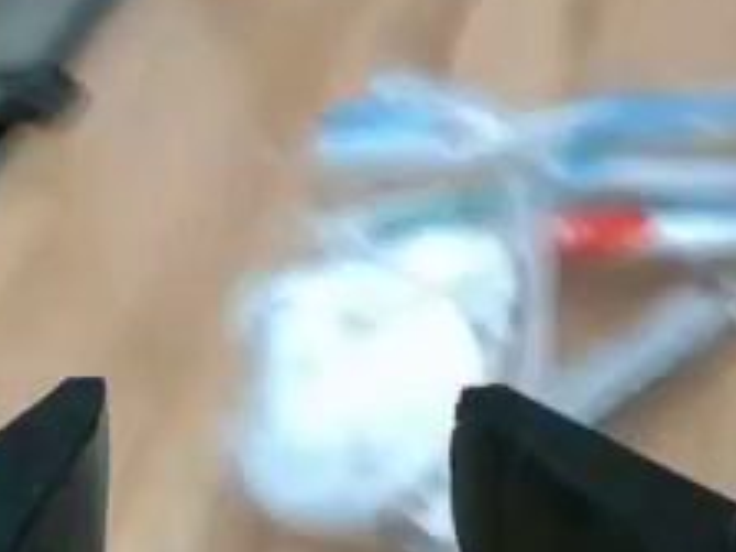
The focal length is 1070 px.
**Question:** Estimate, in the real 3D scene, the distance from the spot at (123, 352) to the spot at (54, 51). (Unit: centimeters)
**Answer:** 21.2 centimeters

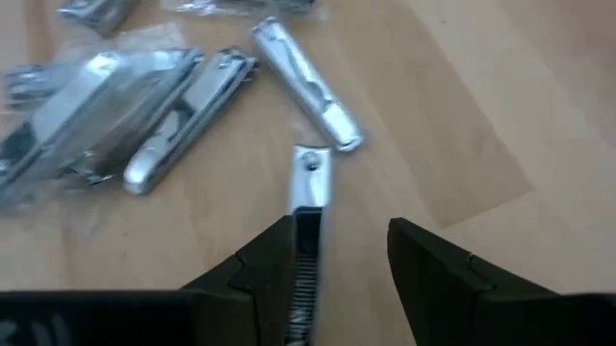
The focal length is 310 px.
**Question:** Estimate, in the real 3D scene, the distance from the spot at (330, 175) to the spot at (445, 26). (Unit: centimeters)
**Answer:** 11.0 centimeters

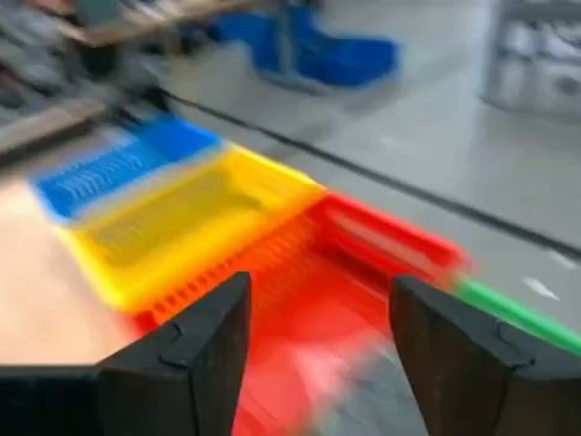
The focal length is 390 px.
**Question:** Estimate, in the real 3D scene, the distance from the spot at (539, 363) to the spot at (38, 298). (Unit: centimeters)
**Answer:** 34.2 centimeters

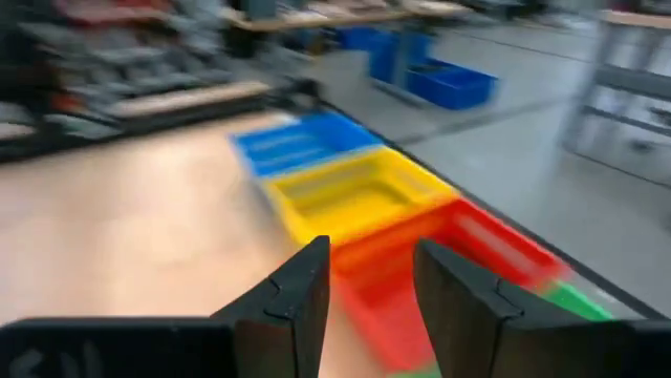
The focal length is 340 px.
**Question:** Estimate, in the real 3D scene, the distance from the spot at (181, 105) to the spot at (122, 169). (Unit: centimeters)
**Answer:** 19.3 centimeters

